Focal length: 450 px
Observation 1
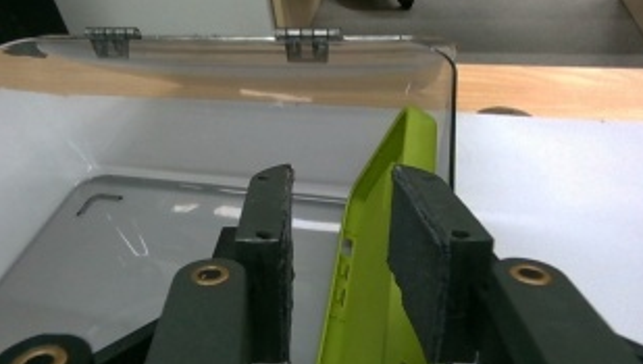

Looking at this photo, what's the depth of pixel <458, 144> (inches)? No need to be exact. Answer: 11
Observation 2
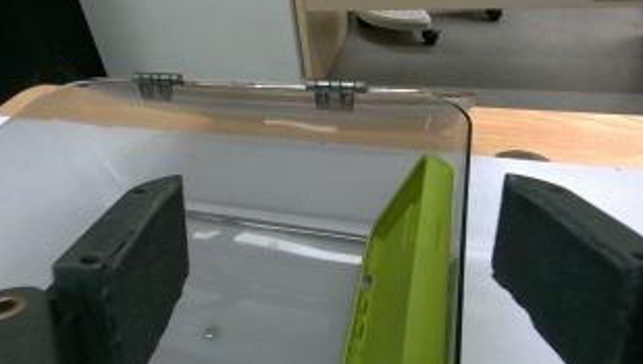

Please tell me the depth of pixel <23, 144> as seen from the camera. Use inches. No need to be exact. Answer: 9
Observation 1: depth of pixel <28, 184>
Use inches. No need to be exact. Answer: 10
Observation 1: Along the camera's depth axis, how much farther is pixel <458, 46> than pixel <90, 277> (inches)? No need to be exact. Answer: 51
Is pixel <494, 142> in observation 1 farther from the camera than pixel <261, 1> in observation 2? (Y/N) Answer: N
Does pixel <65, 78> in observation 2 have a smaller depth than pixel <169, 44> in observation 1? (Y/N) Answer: N
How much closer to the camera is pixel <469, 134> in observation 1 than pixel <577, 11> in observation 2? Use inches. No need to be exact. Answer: 64
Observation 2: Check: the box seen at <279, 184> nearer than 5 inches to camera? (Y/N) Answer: N
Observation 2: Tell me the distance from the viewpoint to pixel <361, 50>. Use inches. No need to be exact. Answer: 73
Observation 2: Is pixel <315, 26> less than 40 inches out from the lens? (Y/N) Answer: N
